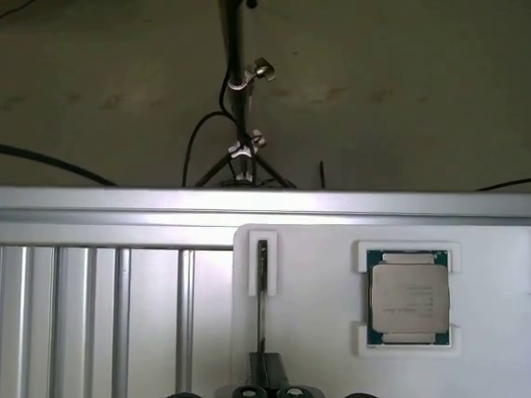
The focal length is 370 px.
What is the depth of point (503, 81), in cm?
109.1
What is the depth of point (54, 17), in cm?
114.6
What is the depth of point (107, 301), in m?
0.226
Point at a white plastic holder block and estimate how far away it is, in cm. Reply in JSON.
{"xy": [385, 351], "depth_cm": 20.3}
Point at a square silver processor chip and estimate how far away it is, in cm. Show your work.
Position in the image: (410, 302)
Opposite edges: (370, 298), (449, 298)
Span in the image = 449 - 370 = 79 px
Real span ≈ 4.3 cm
Depth = focal length · real span / span in the image = 370 · 4.3 / 79 = 20.1 cm
